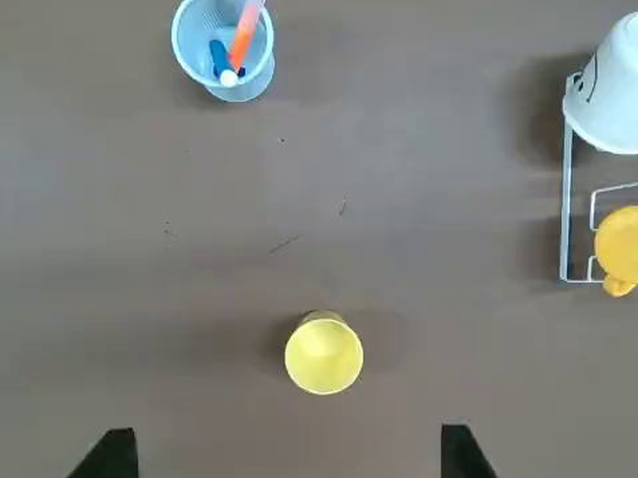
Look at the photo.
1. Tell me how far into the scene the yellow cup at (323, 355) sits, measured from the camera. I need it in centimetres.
53 centimeters
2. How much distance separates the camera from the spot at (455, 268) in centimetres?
58 centimeters
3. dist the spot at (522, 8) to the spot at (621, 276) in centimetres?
30 centimeters
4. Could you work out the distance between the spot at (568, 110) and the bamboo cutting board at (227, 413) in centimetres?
I don't see a bamboo cutting board.
